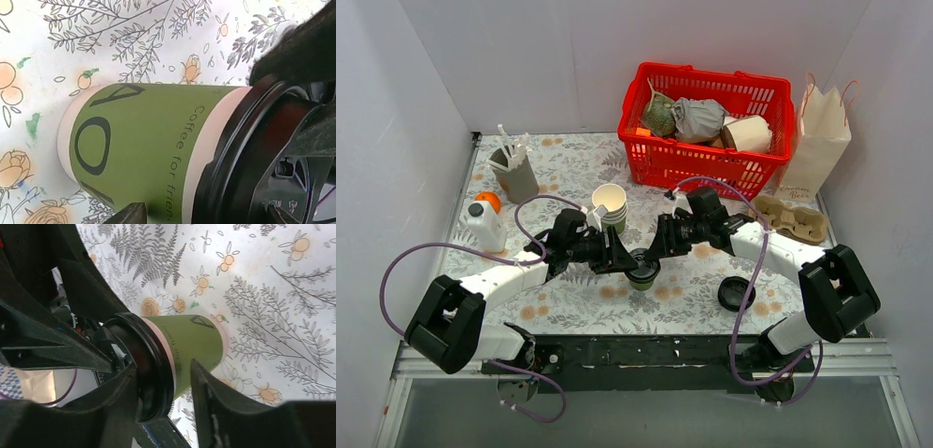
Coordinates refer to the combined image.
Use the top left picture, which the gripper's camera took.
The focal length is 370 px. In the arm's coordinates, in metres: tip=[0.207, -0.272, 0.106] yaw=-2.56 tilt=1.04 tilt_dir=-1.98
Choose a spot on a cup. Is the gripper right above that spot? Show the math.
Cup: at (140, 160)
Where the gripper would land: (73, 166)
Gap right in the picture: about -0.012 m (measured in the arm's xy plane; from this camera angle, the point appears right of the landing spot)
Gap up in the picture: about 0.022 m
Picture right, in the arm's axes = (cos(yaw), sin(yaw)) = (cos(-2.56), sin(-2.56)) = (-0.836, -0.549)
Picture up, in the arm's axes = (-sin(yaw), cos(yaw)) = (0.549, -0.836)
Move = gap right * picture right + gap up * picture up = -0.012 * (-0.836, -0.549) + 0.022 * (0.549, -0.836) = (0.022, -0.012) m
Goal = tip + move = (0.207, -0.272) + (0.022, -0.012) = (0.229, -0.284) m
Length of the move = sqrt(0.022^2 + (-0.012)^2) = 0.025 m
Lined up (within 0.02 m)? 0.025 >= 0.02, so no
